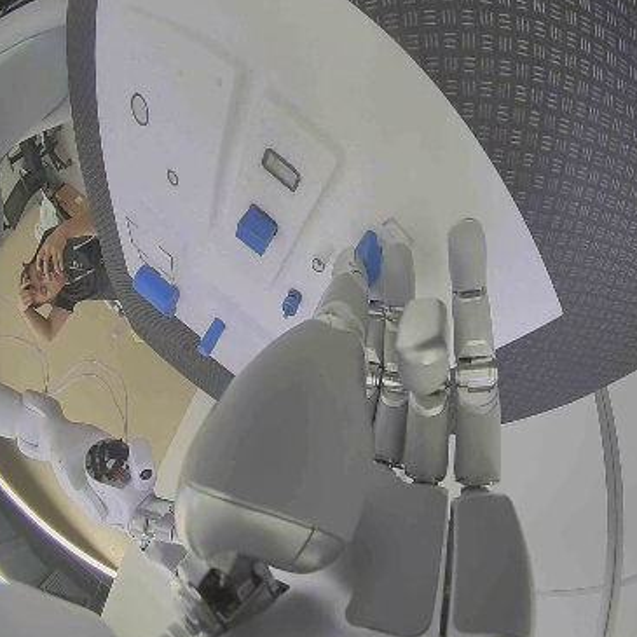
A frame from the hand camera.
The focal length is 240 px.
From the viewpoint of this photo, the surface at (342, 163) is 4.6 in away.
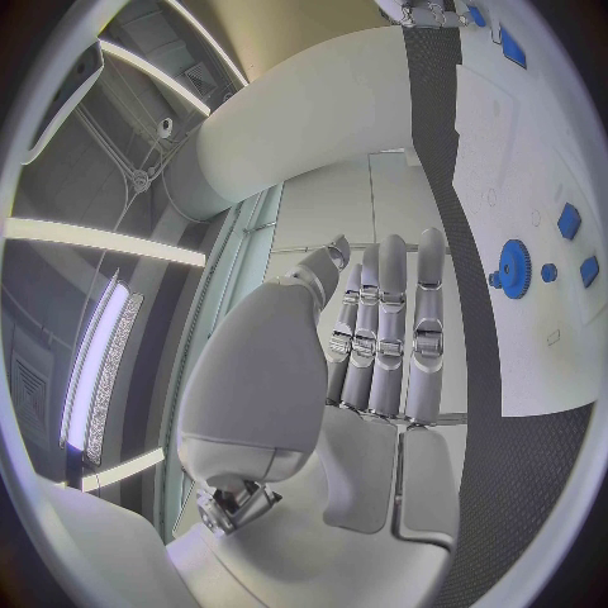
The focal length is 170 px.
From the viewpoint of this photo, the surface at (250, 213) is 77.2 in away.
